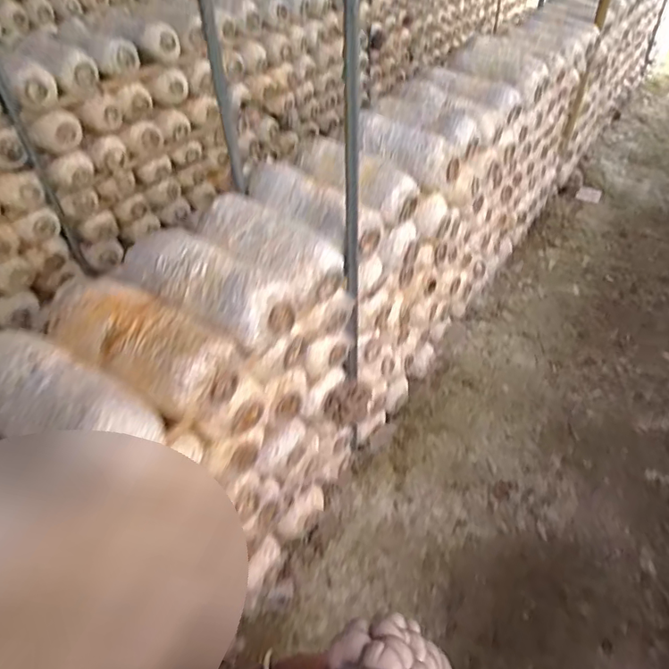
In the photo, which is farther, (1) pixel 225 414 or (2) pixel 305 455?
(2) pixel 305 455

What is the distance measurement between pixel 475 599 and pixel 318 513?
1.556ft

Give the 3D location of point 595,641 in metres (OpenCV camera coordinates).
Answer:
(0.657, 0.772, 1.176)

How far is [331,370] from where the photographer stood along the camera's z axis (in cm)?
116.0

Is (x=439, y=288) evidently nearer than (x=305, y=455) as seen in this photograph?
No

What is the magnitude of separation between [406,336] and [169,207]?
1240 millimetres

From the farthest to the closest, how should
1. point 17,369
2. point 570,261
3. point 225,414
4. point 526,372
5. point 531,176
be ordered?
point 570,261 → point 531,176 → point 526,372 → point 225,414 → point 17,369

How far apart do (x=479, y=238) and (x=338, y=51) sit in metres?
1.441

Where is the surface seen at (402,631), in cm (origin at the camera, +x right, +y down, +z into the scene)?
(5.0, 21.3, 35.3)

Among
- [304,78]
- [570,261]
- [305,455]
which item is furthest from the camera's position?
[304,78]

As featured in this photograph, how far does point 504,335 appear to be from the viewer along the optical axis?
1.944 m

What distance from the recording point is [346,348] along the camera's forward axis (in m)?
1.156

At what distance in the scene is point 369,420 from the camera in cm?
147.3

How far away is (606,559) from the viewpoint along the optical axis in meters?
1.307

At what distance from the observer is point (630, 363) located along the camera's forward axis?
5.856 feet

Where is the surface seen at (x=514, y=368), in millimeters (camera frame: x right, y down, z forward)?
(680, 128, 1805)

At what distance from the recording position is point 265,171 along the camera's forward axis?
111.8 centimetres

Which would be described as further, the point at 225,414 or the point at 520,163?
the point at 520,163

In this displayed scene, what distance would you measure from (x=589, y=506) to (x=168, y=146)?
198.3cm

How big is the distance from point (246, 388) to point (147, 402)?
156 millimetres

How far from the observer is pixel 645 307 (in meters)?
2.025

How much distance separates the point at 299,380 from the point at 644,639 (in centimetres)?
108.2

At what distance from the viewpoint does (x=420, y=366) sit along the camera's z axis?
67.24 inches
